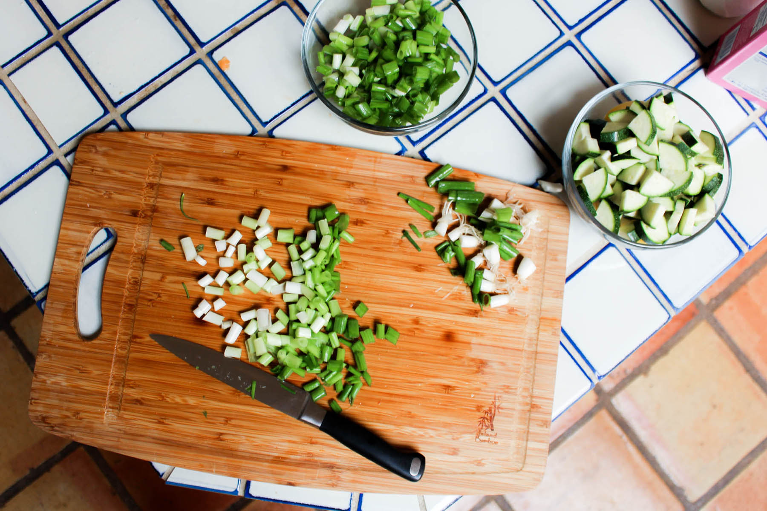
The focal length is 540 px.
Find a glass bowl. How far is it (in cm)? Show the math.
Location: (685, 116)
Edge pixels: (636, 81), (653, 248)
Apparent size = √((653 - 636)² + (248 - 81)²) = 168 px
Actual size ≈ 16.6 cm
Depth = focal length × actual size / apparent size = 540 × 16.6 / 168 = 53.4 cm
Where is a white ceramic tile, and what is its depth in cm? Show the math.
Location: (609, 310)
Edge pixels: (608, 248), (609, 370)
Apparent size = √((609 - 608)² + (370 - 248)²) = 122 px
Actual size ≈ 12.5 cm
Depth = focal length × actual size / apparent size = 540 × 12.5 / 122 = 55.3 cm
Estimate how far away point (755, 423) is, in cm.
64.7
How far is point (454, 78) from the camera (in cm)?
51.9
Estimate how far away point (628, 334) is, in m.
0.55
